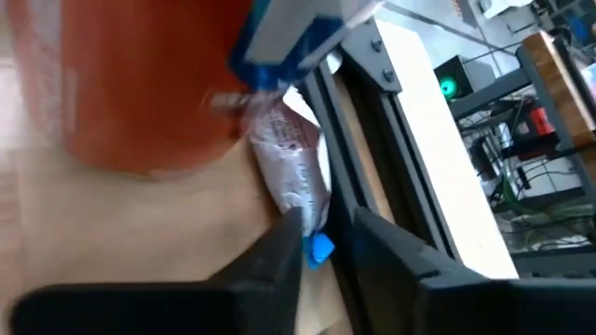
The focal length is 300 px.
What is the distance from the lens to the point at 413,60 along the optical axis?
0.244 metres

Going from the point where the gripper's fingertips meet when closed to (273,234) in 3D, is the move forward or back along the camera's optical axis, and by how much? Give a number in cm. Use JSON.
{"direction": "back", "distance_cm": 2.9}

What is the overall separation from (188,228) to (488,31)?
4.613 m

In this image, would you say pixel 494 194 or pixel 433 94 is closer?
pixel 433 94

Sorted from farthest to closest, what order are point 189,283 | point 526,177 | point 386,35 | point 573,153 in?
point 526,177, point 573,153, point 386,35, point 189,283

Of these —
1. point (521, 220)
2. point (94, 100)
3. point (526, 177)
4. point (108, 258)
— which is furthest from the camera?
point (526, 177)

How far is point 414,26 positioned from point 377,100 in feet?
9.040

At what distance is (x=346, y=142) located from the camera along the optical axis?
0.140 meters

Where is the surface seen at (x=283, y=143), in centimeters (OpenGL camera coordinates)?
(-0.8, 0.9, -11.6)

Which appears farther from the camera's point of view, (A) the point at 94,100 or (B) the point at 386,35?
(B) the point at 386,35

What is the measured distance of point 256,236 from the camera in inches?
4.63

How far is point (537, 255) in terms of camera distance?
3.160 feet

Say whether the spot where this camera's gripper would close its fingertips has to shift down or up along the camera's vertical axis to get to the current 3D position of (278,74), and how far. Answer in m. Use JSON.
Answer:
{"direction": "up", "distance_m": 0.038}

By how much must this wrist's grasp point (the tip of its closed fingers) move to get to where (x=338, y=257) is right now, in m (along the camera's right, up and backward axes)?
(0.005, -0.020, -0.022)

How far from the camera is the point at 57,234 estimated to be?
83 mm

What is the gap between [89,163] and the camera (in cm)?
8.9

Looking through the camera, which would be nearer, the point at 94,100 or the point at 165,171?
the point at 94,100

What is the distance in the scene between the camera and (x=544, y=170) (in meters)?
2.058

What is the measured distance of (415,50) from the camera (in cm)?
25.6

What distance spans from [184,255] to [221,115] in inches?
2.14

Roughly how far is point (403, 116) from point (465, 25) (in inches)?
153.21

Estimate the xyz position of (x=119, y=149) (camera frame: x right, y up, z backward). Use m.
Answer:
(-0.049, 0.005, -0.080)

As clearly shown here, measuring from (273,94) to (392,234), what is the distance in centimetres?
4.8

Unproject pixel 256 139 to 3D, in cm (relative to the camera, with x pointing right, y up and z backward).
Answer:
(-1.8, 1.1, -11.8)

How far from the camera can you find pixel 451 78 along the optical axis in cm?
146.8

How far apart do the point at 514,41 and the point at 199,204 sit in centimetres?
549.2

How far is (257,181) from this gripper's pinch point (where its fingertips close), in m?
0.036
